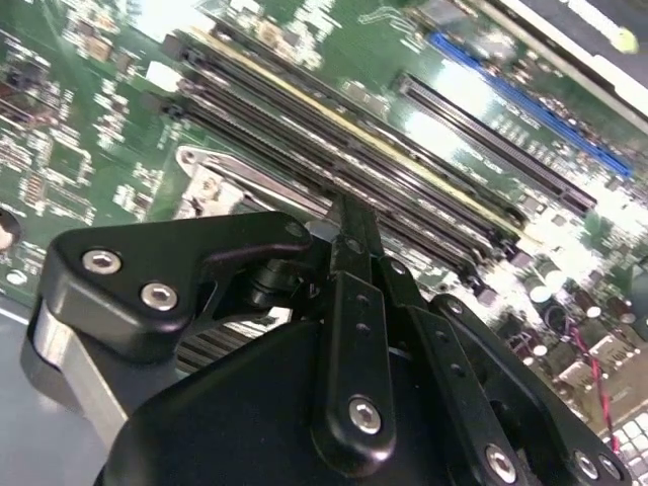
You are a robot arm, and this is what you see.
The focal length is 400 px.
[INFO] sensor-to-surface at x=166, y=184 distance: 0.172m
[INFO] the surface at x=292, y=269 camera depth: 0.112m
[INFO] deeper of the surface at x=419, y=251 and the surface at x=368, y=83: the surface at x=419, y=251
[INFO] measured depth of the surface at x=55, y=408: 0.180m
